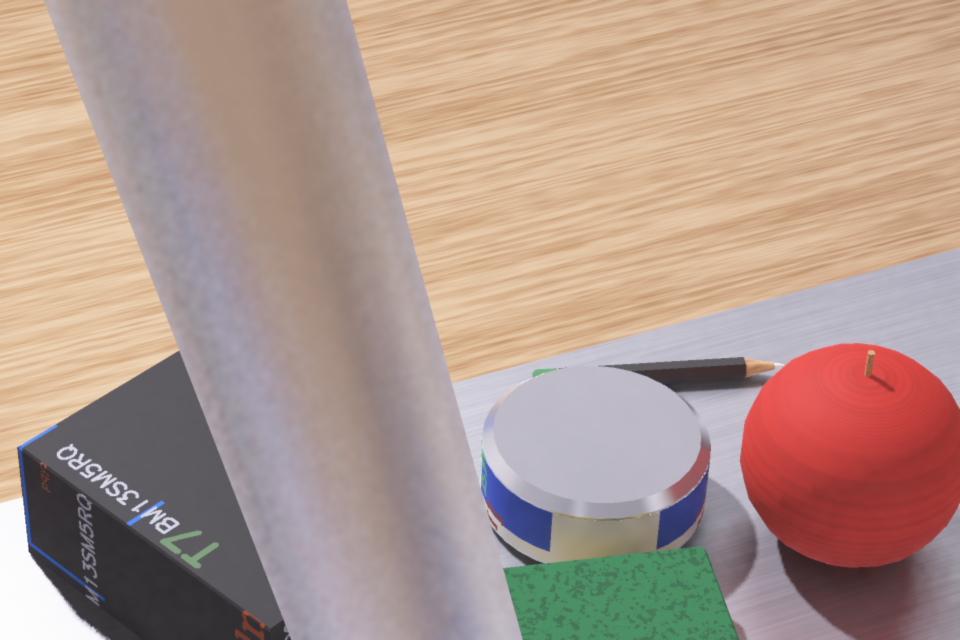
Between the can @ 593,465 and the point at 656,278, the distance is 4 feet.
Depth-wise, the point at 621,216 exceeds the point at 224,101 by 6 feet.
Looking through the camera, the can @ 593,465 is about 3 feet away.
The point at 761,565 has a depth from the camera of 3 feet.
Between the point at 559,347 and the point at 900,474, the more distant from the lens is the point at 559,347.
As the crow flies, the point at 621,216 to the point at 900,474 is 5 feet.
